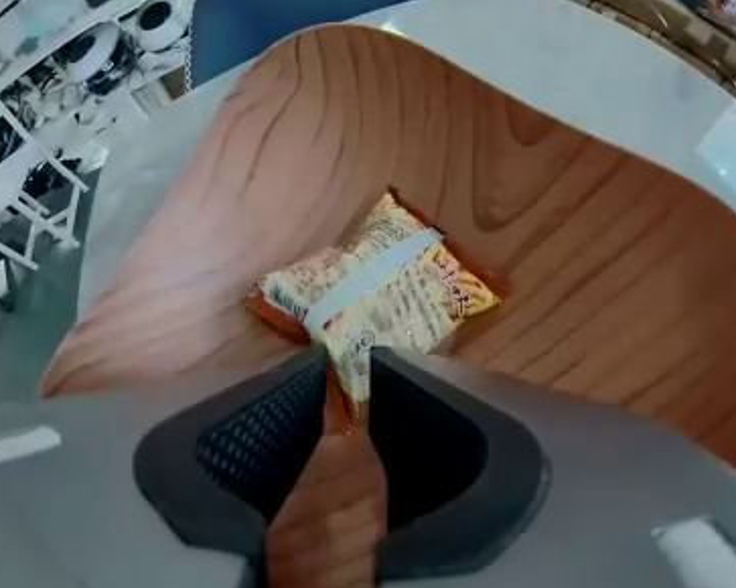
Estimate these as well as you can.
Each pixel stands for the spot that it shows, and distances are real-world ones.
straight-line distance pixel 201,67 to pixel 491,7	37.7 cm
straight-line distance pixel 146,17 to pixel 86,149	99.8 cm
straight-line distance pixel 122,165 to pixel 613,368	43.6 cm
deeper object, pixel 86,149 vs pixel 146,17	Pixel 86,149
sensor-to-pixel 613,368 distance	14.9 cm
